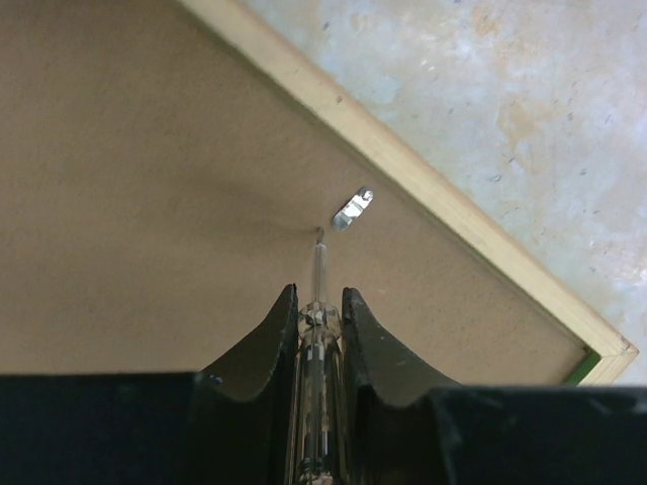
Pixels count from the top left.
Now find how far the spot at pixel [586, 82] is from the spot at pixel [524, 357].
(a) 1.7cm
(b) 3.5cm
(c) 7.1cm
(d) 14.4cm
d
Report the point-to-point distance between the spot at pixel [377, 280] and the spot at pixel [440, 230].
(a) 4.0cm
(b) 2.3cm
a
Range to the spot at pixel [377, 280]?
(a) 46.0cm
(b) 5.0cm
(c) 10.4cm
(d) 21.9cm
d
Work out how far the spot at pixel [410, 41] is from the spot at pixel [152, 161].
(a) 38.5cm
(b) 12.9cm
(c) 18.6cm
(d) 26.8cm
b
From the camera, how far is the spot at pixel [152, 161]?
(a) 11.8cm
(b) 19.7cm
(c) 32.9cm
b
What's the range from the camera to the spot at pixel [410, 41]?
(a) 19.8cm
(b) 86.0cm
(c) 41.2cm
a
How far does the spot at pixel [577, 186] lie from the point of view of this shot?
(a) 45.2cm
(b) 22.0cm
b
